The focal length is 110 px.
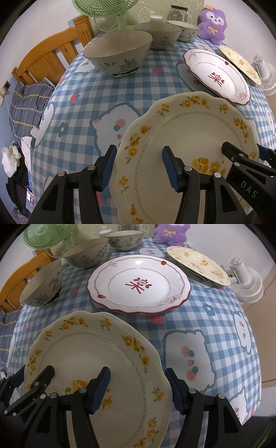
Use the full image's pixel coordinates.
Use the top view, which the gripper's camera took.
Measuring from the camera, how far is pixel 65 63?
1.675 feet

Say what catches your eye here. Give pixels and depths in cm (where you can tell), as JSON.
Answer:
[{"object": "yellow-flowered plate", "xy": [189, 130], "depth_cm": 13.2}, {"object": "green table fan", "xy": [103, 6]}, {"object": "glass jar", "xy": [177, 12]}, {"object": "grey floral bowls", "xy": [117, 51], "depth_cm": 18.9}]

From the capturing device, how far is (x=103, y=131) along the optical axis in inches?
5.98

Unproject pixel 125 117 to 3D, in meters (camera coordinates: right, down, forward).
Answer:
(-0.021, -0.005, 0.159)

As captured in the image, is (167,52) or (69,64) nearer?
(167,52)

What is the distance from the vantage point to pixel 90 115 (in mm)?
166

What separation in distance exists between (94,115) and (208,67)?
0.277 metres

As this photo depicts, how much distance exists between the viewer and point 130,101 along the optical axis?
171 millimetres

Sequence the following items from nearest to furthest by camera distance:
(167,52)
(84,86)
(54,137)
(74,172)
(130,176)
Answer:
(130,176) → (74,172) → (54,137) → (84,86) → (167,52)

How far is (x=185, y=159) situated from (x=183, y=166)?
0.165 ft

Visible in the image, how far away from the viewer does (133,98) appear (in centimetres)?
17.4

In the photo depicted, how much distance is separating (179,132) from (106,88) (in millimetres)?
151

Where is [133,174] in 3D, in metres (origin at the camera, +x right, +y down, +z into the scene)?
(-0.006, 0.059, 0.105)

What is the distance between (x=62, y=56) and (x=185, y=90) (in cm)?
73.7

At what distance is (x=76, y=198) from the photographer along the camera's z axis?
107mm

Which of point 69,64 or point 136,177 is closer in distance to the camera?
point 136,177

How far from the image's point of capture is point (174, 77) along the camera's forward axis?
0.627ft

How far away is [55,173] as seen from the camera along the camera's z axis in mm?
122
